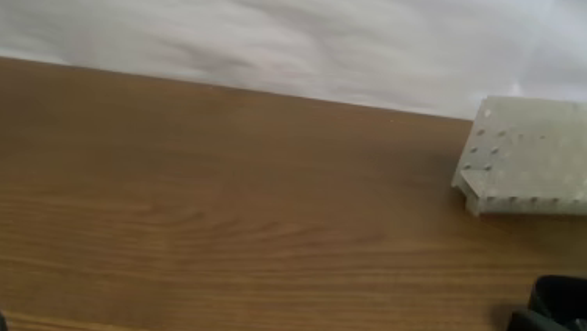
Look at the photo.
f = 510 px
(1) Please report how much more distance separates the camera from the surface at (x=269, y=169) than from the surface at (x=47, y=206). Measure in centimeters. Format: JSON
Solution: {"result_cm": 10.0}
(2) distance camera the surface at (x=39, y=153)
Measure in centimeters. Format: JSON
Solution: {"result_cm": 44.4}
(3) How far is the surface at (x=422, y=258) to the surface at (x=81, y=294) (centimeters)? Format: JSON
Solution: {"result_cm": 25.5}
